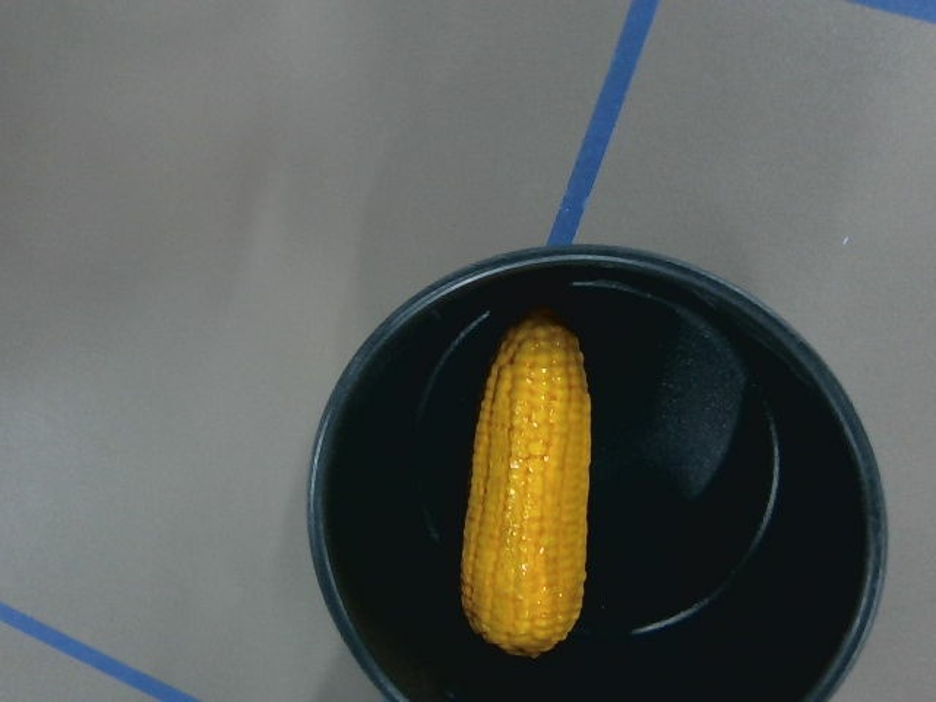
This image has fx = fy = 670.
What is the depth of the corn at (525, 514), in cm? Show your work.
Physical size ~ 12.5 cm
Edges: (518, 654), (536, 312)
Apparent size = sqrt((536 - 518)**2 + (654 - 312)**2) = 342 px
Distance = focal length * physical size / apparent size = 670 * 12.5 / 342 = 24.5 cm
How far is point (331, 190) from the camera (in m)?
0.300
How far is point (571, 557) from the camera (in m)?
0.244
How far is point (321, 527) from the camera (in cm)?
22.5
